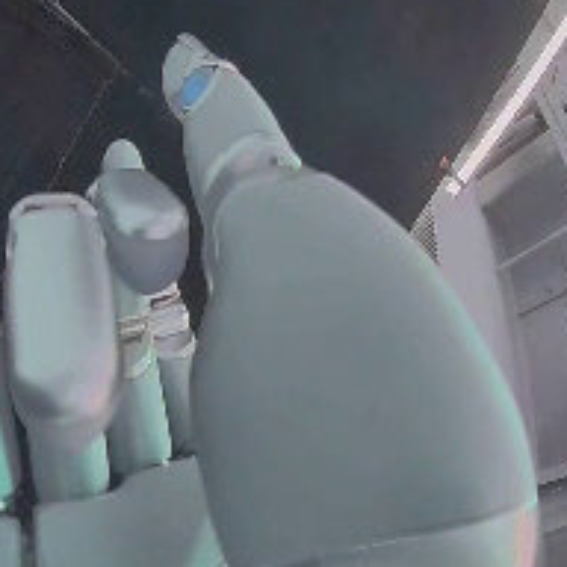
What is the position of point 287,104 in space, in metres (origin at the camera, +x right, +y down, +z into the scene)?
(0.016, -0.384, 1.022)

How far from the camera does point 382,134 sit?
3.651 feet

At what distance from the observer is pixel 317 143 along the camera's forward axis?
1087 mm

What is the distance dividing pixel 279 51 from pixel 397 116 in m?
0.39

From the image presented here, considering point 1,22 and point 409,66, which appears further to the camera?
point 409,66

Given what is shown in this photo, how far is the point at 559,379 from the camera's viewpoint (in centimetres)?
240.2

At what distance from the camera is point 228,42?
91.8 cm

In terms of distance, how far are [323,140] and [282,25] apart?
0.932ft

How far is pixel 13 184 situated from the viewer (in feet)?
2.11

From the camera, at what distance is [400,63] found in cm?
102.8

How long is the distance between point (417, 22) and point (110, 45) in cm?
83.6

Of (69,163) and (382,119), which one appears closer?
(69,163)

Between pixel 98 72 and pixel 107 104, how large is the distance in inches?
3.13

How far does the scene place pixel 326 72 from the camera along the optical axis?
100.3cm

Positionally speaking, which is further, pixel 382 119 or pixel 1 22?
pixel 382 119

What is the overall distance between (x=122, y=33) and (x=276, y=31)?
1.293 feet

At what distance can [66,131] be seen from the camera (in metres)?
0.74

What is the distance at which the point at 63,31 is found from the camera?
0.77m

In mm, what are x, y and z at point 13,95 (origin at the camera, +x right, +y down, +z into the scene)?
(-567, -305, 668)

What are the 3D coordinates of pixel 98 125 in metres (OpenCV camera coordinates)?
(-0.417, -0.282, 0.804)

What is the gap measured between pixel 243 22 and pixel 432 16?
0.54 m
